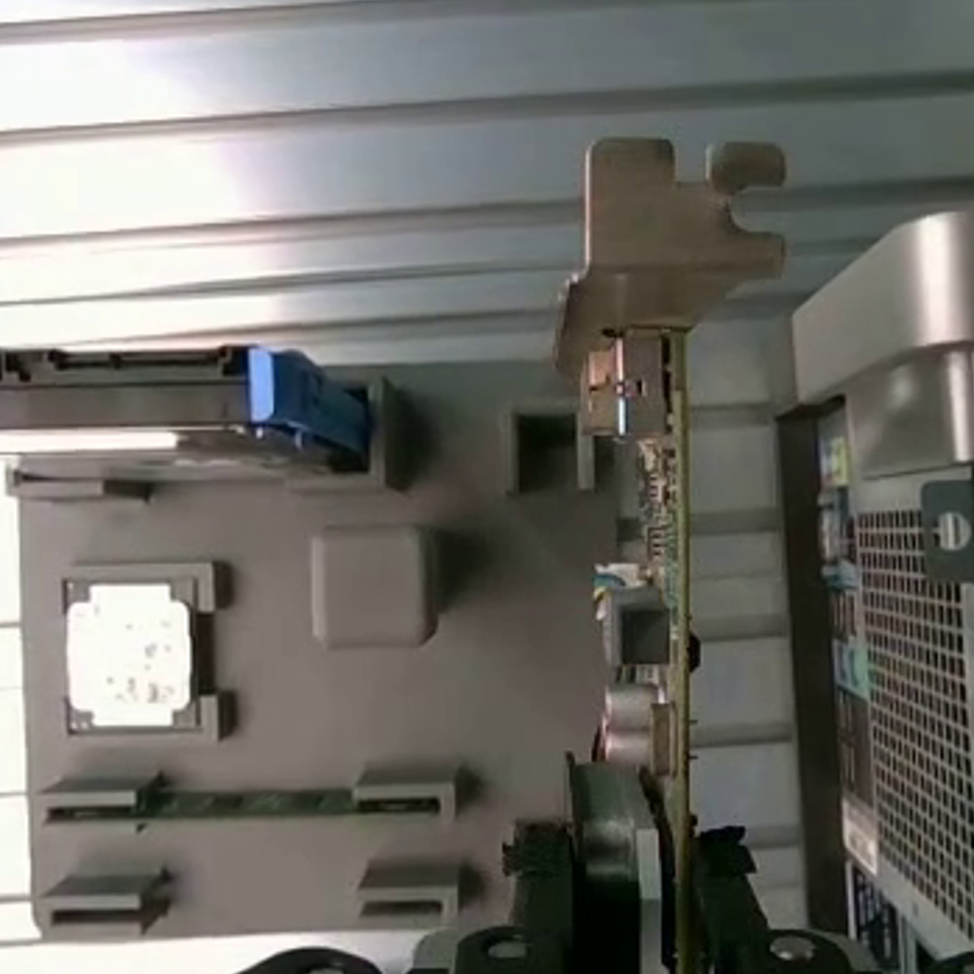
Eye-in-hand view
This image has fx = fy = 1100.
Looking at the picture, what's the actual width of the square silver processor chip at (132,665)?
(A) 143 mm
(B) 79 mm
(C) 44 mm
C
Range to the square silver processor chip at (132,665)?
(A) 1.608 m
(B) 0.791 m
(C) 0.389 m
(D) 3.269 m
C
